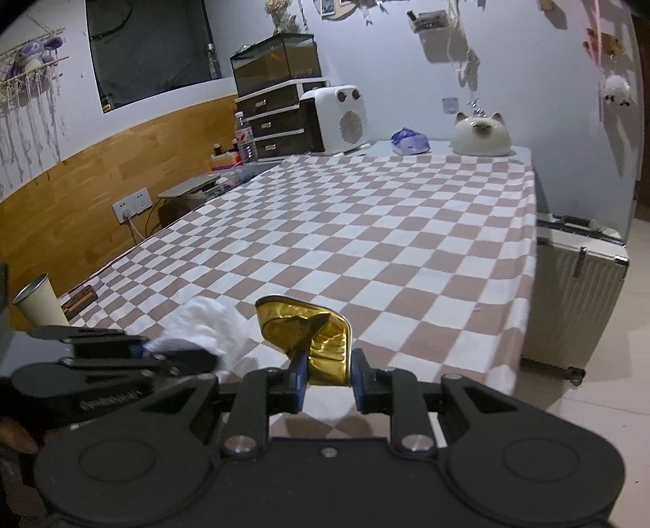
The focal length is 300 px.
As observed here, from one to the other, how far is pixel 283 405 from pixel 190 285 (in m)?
0.365

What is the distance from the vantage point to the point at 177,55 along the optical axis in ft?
3.338

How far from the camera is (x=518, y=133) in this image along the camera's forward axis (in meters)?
0.750

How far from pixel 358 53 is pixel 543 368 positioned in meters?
1.389

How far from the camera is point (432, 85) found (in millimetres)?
824

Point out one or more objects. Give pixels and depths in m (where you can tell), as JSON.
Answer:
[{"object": "crumpled gold foil wrapper", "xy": [313, 337], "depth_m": 0.145}, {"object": "white towel", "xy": [207, 325], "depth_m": 0.207}, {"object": "paper cup", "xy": [39, 299]}, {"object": "silver suitcase", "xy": [577, 284], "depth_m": 0.679}]

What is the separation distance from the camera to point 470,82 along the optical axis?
2.440 ft

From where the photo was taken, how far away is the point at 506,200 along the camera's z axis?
1.417 ft

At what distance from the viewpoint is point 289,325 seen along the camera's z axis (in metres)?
0.150

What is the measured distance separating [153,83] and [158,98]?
0.108 meters

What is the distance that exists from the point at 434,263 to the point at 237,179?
3.057ft

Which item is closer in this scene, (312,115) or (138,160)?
(312,115)

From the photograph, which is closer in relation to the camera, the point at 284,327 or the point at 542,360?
the point at 284,327

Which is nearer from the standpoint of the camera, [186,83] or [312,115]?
[312,115]

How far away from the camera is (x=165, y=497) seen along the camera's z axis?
0.036 metres

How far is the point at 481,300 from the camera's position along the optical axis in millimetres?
264

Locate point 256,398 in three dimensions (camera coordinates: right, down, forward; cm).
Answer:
(-2.0, 3.1, 7.6)

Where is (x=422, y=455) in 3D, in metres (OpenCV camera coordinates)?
(0.018, 0.035, 0.052)
